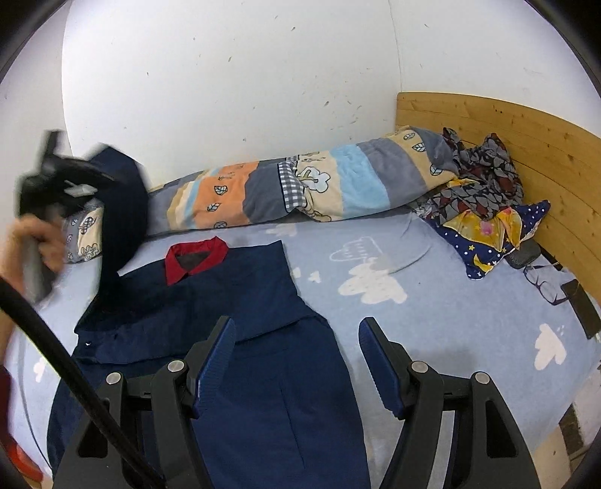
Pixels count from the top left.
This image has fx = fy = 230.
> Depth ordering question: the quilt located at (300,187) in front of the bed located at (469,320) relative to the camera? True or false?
False
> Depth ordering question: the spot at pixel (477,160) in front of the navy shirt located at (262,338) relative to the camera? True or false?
False
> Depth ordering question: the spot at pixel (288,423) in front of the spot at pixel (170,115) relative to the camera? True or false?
True
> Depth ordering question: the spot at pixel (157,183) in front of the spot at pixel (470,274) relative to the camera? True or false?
False
